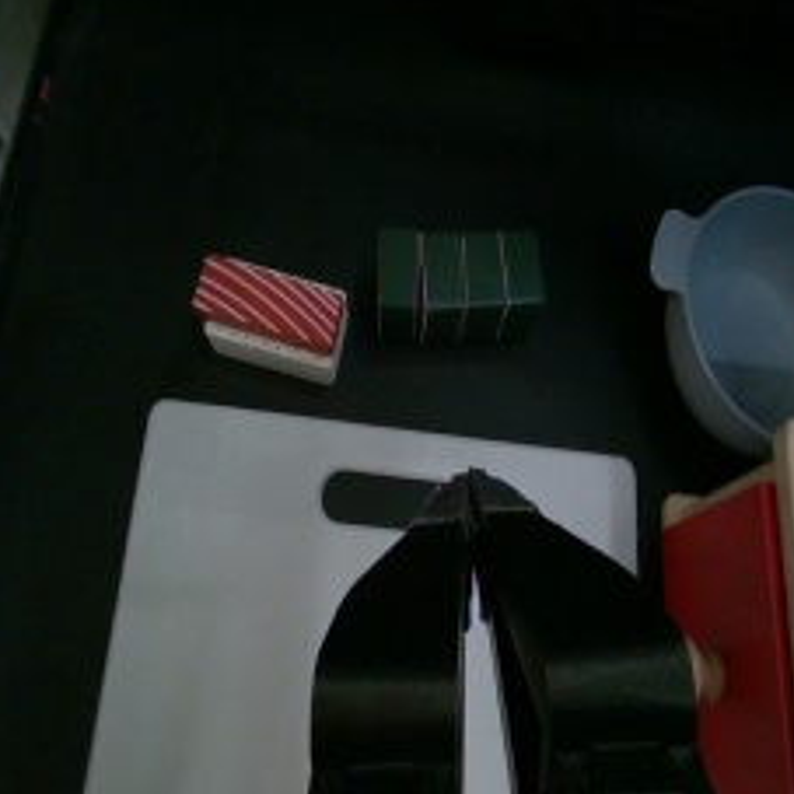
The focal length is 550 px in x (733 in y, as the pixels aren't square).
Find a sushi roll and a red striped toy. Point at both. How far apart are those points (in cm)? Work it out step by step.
Sushi roll: pixel (459, 285), depth ≈ 31.0 cm
Red striped toy: pixel (274, 309), depth ≈ 30.3 cm
Difference in the image plane ≈ 10.4 cm
Depth difference = 31.0 − 30.3 = 0.7 cm
Distance = √(difference in the image plane² + depth difference²) = √(10.4² + 0.7²) = 10.4 cm
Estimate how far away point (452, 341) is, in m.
0.334
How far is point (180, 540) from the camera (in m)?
0.300
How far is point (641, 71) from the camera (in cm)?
40.2
